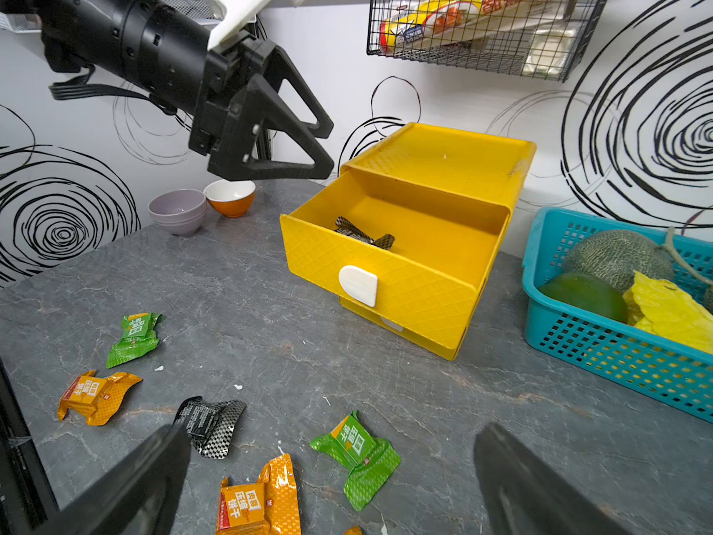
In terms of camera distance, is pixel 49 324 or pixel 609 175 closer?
pixel 49 324

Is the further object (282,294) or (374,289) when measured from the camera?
(282,294)

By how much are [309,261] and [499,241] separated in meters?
0.17

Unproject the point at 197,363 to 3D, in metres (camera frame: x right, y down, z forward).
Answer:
(-0.222, 0.124, 0.400)

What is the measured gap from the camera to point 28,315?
17.34 inches

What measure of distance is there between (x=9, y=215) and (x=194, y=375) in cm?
50.0

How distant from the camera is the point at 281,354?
42.1 centimetres

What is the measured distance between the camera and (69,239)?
1.942 ft

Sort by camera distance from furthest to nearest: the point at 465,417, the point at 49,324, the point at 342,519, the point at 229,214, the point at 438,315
the point at 229,214
the point at 49,324
the point at 465,417
the point at 342,519
the point at 438,315

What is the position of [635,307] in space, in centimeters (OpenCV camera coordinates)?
(35.0, 4.7, 41.3)

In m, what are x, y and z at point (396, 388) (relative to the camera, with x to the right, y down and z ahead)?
(0.049, 0.146, 0.395)

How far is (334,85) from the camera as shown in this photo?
28.51 inches

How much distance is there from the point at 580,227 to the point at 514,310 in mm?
178

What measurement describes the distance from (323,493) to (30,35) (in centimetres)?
79.1

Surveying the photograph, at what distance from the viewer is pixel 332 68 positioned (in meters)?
0.71

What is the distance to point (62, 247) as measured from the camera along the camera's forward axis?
586 mm

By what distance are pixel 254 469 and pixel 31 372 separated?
34.4cm

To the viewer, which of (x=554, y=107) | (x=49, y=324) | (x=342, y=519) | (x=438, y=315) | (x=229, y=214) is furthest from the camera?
(x=229, y=214)

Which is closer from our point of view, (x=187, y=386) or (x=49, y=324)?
(x=187, y=386)

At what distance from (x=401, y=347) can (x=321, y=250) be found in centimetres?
22.7

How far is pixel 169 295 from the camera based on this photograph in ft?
1.62

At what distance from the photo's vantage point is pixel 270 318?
46.8cm

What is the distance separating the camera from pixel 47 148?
520mm
